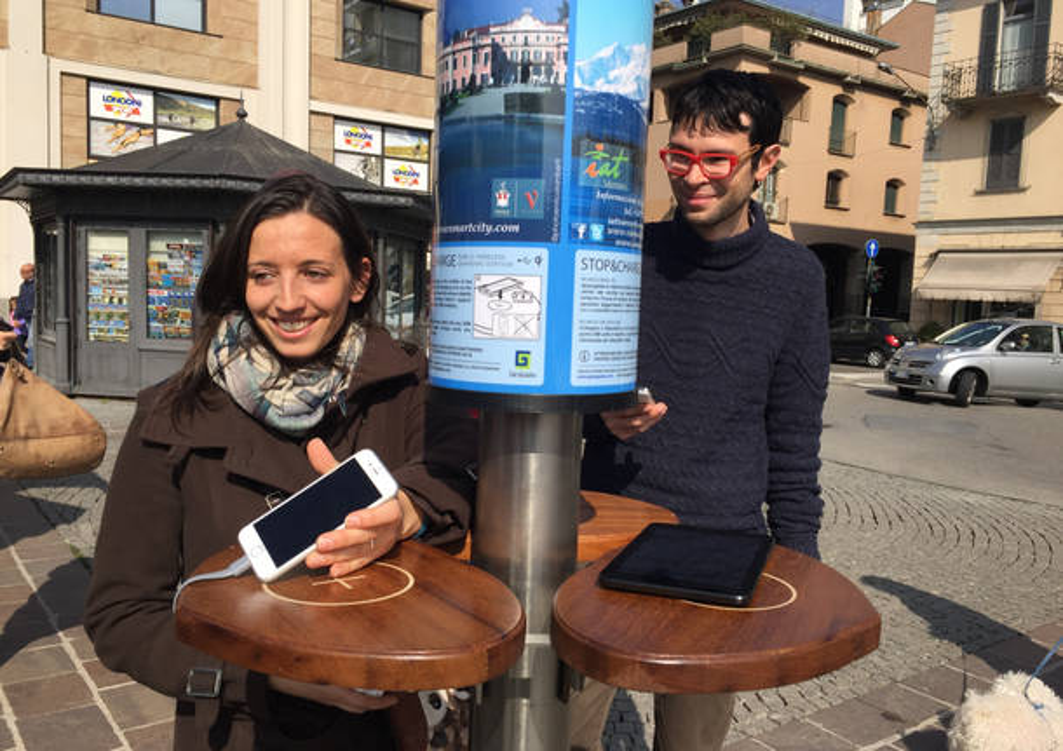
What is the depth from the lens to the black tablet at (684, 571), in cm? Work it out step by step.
Edges: (607, 564), (757, 585)
Actual span parallel to the image plane ≈ 23.8 cm
Apparent span = √((757 - 607)² + (585 - 564)²) = 151 px
Focal length ≈ 890 px
Depth = focal length · actual span / apparent span = 890 · 23.8 / 151 = 140.3 cm
